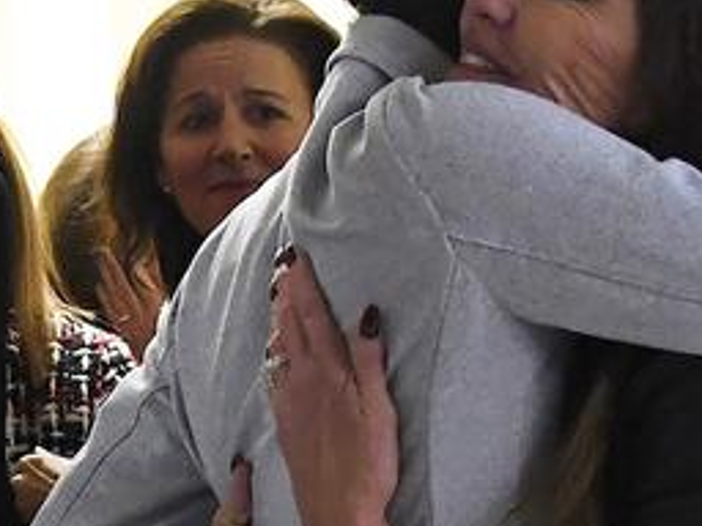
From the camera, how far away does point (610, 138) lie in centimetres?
105

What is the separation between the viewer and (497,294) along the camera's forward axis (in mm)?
1064

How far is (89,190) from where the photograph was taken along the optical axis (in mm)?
2425

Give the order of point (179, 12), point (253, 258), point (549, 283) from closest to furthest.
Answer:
point (549, 283) < point (253, 258) < point (179, 12)

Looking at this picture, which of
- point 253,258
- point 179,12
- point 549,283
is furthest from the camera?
point 179,12

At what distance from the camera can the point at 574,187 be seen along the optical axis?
1029 mm

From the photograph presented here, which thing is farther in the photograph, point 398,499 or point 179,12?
point 179,12

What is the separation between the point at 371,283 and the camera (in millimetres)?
1116

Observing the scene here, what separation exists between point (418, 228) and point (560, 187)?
0.08 metres

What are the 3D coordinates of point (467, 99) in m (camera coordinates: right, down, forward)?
(0.06, -0.09, 1.05)

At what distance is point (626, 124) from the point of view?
1124mm

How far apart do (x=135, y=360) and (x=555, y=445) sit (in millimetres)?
980

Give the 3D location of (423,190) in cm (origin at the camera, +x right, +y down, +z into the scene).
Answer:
(4, -4, 105)

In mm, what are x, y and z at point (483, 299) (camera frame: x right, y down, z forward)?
(72, 20, 1075)

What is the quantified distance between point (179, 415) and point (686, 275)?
0.41m

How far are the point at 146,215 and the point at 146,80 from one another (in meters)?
0.14

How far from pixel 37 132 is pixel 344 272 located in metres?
5.42

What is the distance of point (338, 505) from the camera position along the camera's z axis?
3.69 ft

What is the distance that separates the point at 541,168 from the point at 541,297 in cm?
7

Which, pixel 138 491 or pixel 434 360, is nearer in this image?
pixel 434 360

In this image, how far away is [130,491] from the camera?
1.35 meters

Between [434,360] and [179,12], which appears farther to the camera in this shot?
[179,12]

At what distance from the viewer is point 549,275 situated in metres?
1.04
